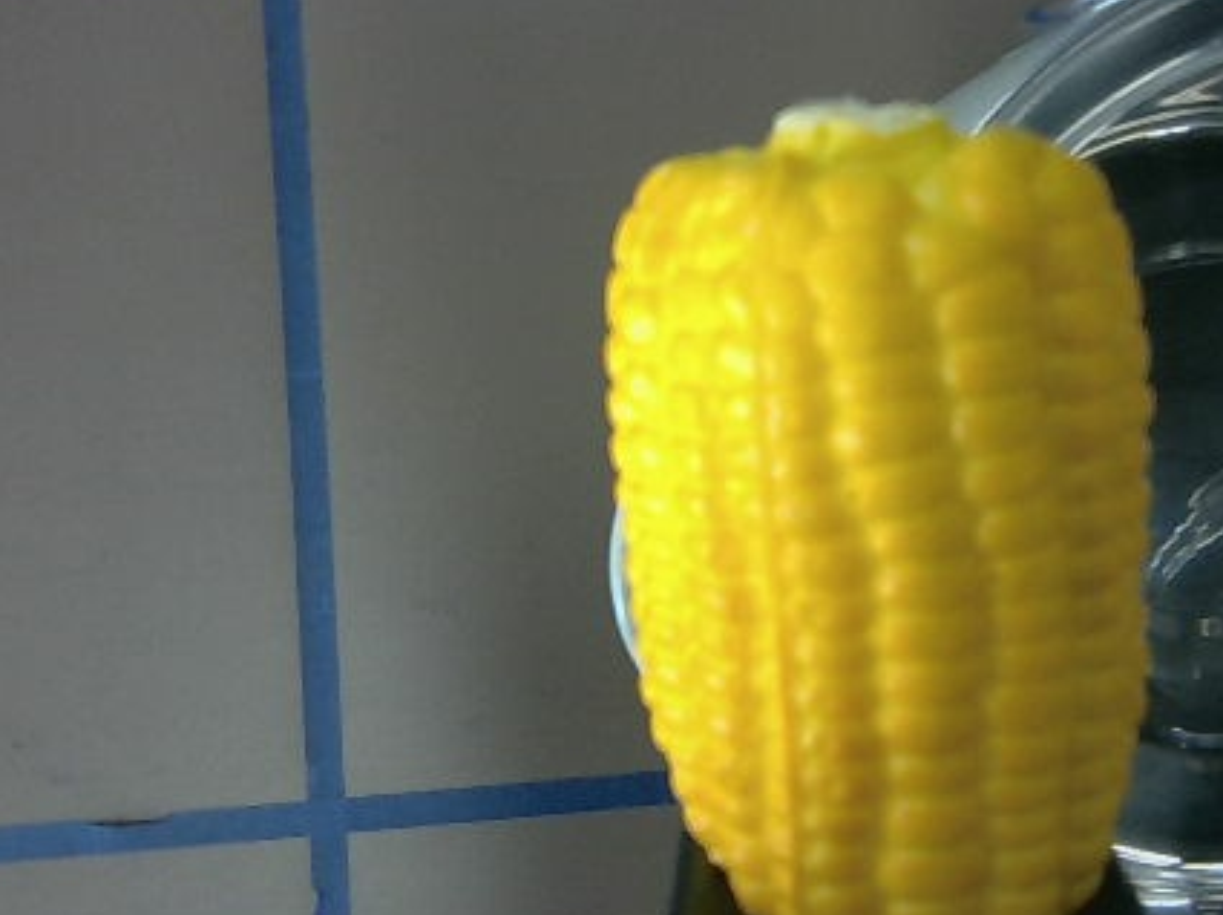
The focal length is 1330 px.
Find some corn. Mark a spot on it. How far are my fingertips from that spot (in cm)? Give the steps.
Where the fingertips would meet: pixel (881, 862), depth: about 16.0 cm
Corn: pixel (876, 352), depth: about 10.9 cm
Ahead = object depth - fingertip depth = 10.9 - 16.0 = -5.1 cm
Right of the fingertips: about -0.4 cm
Down from the fingertips: about -6.1 cm
Distance = sqrt(ahead^2 + right^2 + down^2) = sqrt((-5.1)^2 + (-0.4)^2 + (-6.1)^2) = 8.0 cm
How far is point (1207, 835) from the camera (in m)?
0.354
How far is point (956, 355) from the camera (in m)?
0.110
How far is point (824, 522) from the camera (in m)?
0.112
